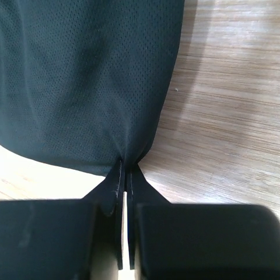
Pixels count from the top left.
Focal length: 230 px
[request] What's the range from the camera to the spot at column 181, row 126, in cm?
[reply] ~12.2 cm
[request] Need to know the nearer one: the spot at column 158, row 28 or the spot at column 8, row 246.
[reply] the spot at column 8, row 246
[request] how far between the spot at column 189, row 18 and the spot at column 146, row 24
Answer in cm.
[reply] ~1.8 cm
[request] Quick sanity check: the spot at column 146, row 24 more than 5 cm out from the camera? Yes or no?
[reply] yes
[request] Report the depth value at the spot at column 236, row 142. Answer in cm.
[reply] ~11.2 cm
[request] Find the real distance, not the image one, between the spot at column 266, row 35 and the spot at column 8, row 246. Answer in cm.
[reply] ~10.3 cm
